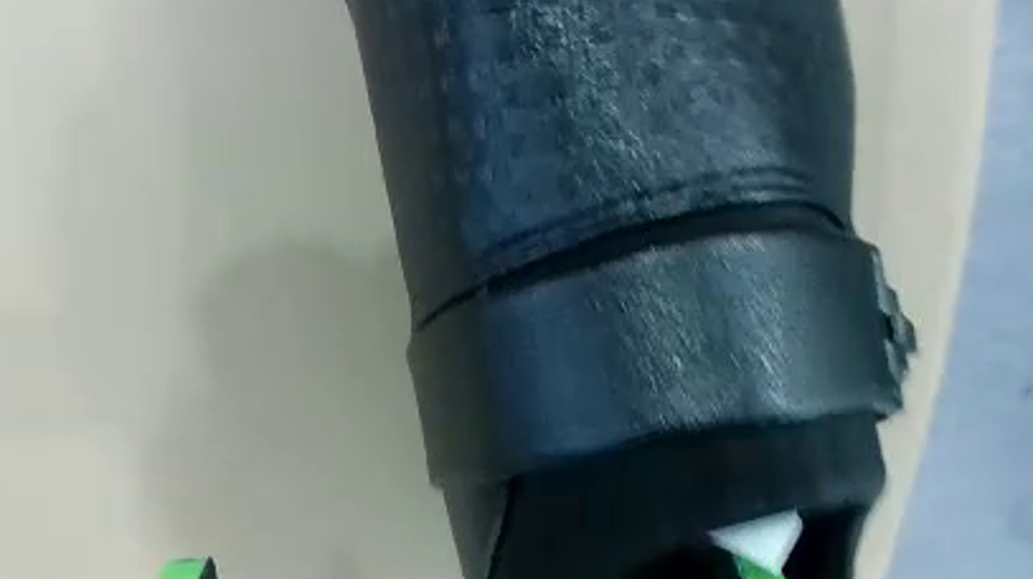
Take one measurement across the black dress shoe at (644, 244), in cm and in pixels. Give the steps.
Actual size ≈ 6.2 cm
Endpoints: (409, 290), (850, 204)
Apparent size = √((850 − 409)² + (290 − 204)²) = 449 px
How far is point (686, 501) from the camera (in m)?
0.102
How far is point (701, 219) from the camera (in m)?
0.106
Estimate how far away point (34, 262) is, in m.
0.182
